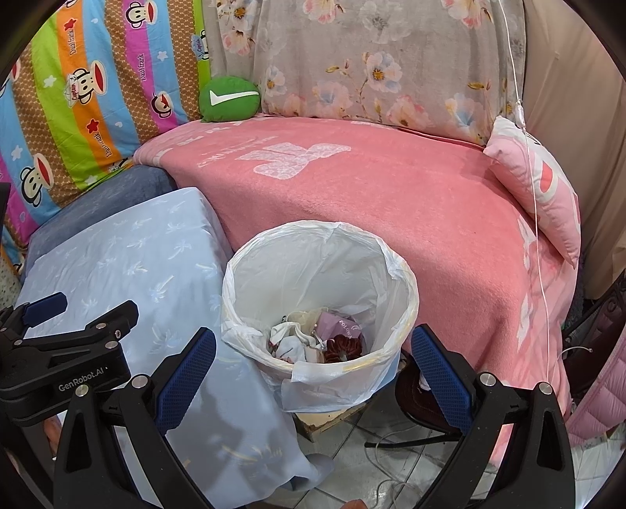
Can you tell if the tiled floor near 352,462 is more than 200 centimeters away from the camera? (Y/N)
N
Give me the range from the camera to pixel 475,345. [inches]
12 inches
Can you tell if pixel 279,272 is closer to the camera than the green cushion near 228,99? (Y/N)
Y
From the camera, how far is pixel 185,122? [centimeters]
103 centimeters
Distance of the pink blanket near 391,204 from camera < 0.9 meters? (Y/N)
Y
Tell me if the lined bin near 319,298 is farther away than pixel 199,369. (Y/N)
Y
